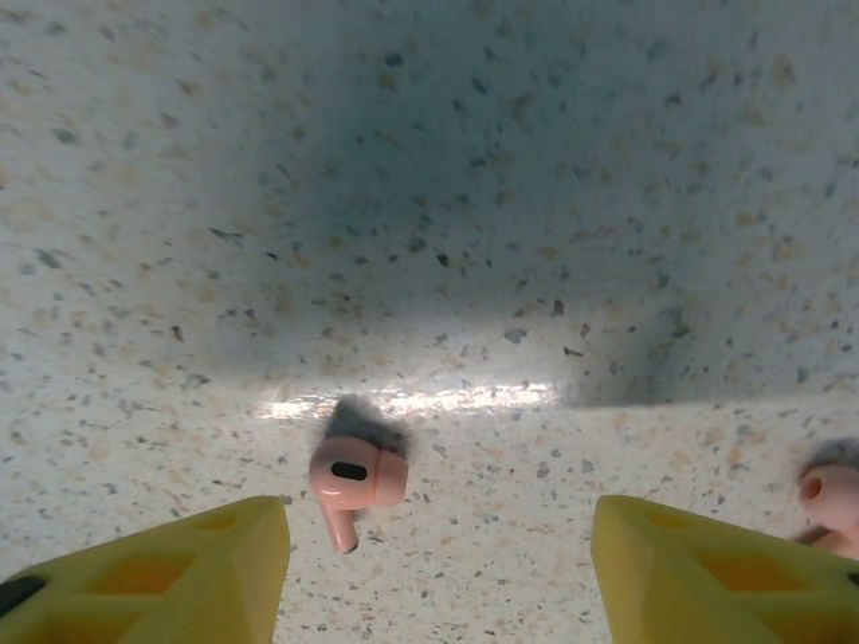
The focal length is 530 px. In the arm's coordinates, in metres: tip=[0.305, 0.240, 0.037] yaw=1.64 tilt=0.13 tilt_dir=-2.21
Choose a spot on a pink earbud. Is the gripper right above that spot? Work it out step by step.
Pink earbud: at (356, 475)
Going straight down, the gripper lands at: (449, 440)
Error right in the image ~ -0.019 m
Error up in the image ~ -0.002 m
Image right, in the arm's axes = (cos(yaw), sin(yaw)) = (cos(1.64), sin(1.64)) = (-0.069, 0.998)
Image up, in the arm's axes = (-sin(yaw), cos(yaw)) = (-0.998, -0.069)
Move = error right * image right + error up * image up = -0.019 * (-0.069, 0.998) + (-0.002) * (-0.998, -0.069) = (0.003, -0.019) m
New position = tip + move = (0.305, 0.240) + (0.003, -0.019) = (0.308, 0.221) m
Length of the move = sqrt(0.003**2 + (-0.019)**2) = 0.019 m
Lined up (within 0.02 m)? 0.019 < 0.02, so yes
